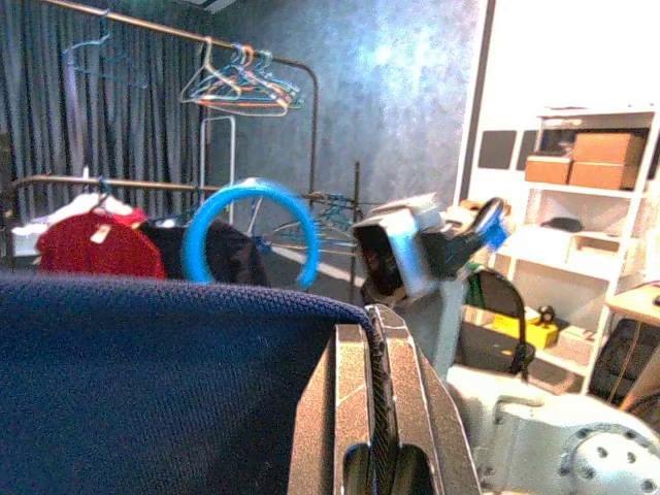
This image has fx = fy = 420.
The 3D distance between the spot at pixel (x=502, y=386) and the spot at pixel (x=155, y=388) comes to 250 millimeters.
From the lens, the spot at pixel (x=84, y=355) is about 99 millimeters away.
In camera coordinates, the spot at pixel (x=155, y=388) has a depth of 102 millimeters.
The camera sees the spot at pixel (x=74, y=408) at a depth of 100 millimeters.
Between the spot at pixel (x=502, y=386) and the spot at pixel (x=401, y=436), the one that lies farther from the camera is the spot at pixel (x=502, y=386).
